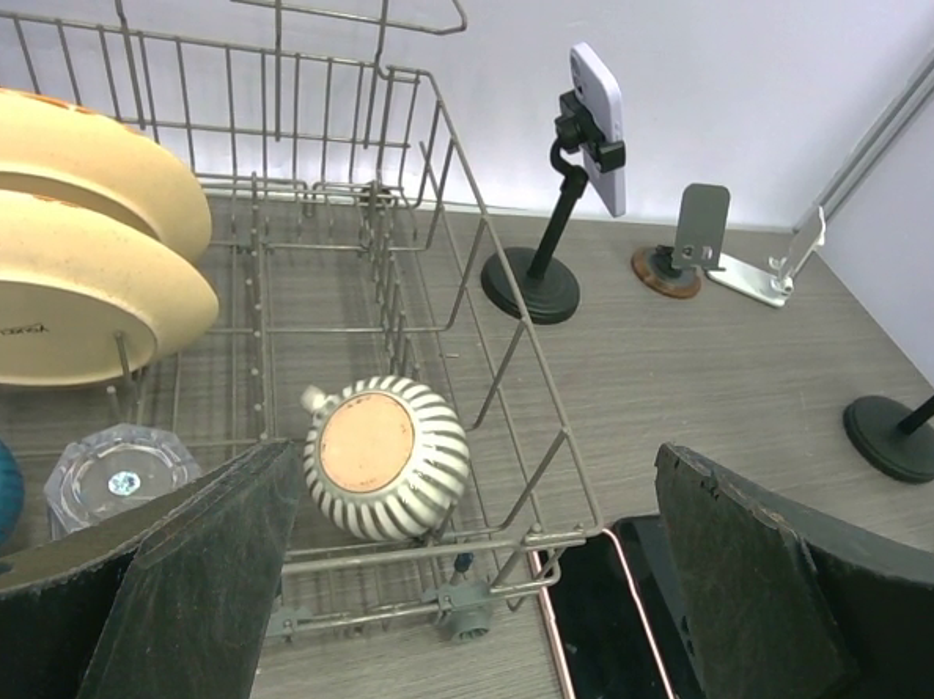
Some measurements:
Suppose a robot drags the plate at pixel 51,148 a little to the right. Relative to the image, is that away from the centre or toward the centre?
toward the centre
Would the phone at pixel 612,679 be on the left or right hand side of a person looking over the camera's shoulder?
right
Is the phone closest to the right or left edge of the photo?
right
